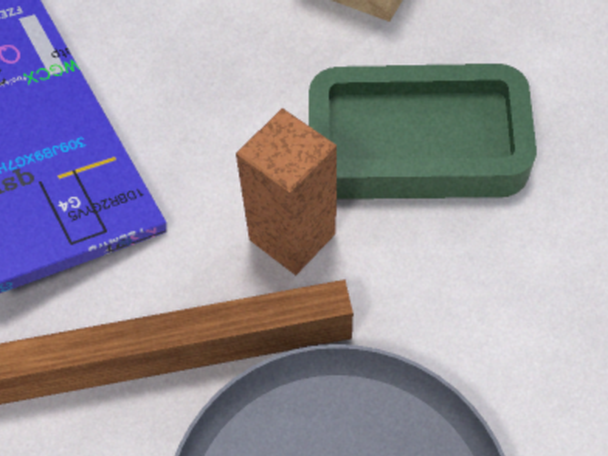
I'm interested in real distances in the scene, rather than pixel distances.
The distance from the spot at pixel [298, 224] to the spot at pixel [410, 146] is 7.1 cm.
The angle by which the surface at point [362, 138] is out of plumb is 90°.
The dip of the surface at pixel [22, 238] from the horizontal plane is 12°.
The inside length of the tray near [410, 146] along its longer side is 6.9 cm.
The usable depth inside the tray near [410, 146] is 0.8 cm.
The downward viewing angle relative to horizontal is 61°.
